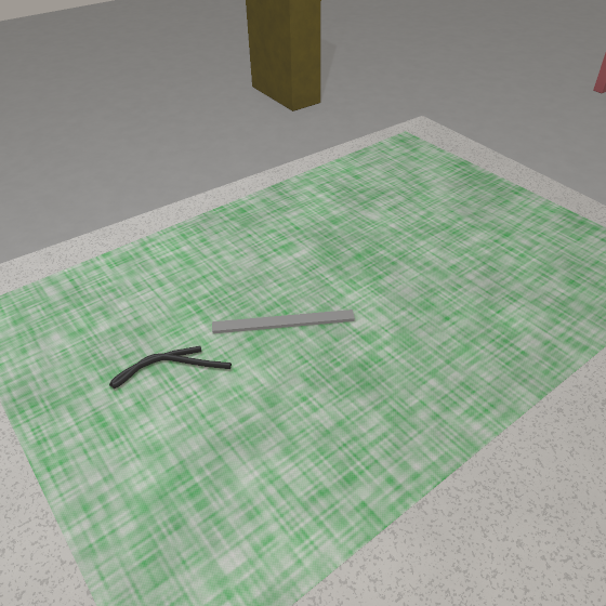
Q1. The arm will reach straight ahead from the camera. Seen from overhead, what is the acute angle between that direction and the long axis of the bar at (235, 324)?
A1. roughly 85°

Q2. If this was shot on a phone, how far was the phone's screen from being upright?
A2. roughly 42°

